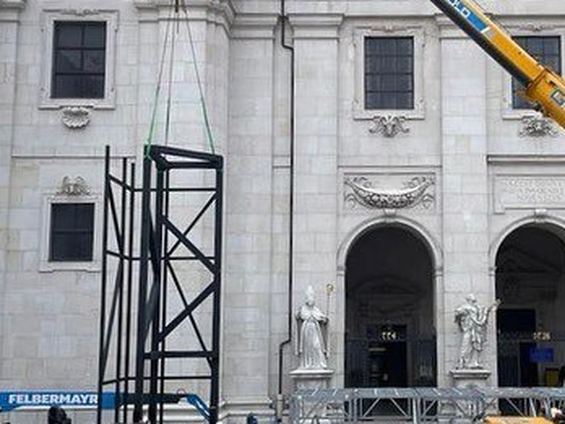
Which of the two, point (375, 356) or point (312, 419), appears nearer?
point (312, 419)

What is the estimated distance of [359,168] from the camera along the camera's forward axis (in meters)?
32.8

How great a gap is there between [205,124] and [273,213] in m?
3.95

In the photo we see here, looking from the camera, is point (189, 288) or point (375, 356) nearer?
point (189, 288)

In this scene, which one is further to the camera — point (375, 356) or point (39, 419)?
point (375, 356)

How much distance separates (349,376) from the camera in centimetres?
3395

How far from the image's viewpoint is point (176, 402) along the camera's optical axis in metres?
25.6

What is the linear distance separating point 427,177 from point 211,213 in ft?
23.8

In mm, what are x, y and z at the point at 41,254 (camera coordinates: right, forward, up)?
(-7405, 31295, -1301)

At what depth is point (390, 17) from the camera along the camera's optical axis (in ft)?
109

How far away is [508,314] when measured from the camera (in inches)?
1460

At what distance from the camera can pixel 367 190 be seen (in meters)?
32.6

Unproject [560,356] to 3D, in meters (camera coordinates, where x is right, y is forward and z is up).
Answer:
(10.07, 35.05, -5.24)

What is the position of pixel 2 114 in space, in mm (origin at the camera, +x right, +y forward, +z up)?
(-8730, 31811, 3058)

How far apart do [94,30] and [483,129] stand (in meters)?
13.0

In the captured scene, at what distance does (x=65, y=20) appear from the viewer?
32425mm

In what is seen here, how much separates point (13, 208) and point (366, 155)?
37.2 ft

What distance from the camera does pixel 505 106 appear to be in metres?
32.6

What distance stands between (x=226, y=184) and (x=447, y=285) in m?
7.86

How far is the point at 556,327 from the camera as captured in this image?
36.5 metres

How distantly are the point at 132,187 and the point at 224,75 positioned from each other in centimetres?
755
